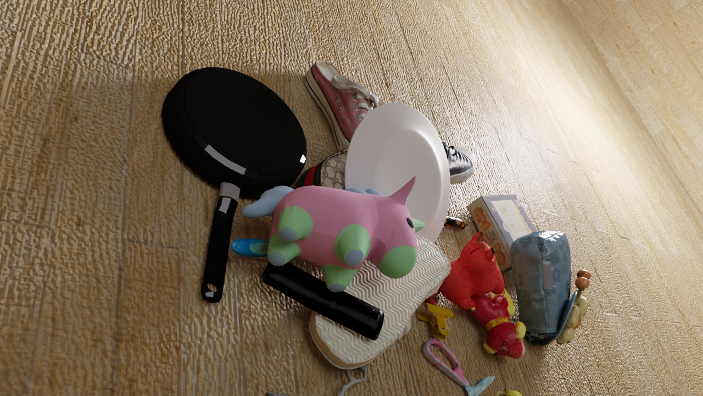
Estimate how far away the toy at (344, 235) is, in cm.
61.5
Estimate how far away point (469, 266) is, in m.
0.719
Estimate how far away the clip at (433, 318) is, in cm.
72.7
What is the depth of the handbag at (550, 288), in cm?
86.3
